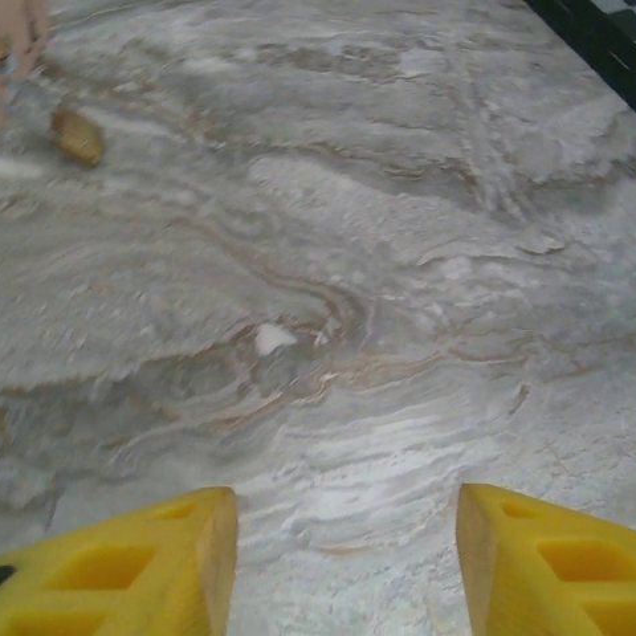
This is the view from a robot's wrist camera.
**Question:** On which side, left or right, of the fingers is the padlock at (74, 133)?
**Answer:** left

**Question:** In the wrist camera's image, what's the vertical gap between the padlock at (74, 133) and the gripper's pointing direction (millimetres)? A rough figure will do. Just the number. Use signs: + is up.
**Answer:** 41

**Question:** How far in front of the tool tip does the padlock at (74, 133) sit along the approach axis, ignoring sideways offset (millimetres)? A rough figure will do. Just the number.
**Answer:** 237

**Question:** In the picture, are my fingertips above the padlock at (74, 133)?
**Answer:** no

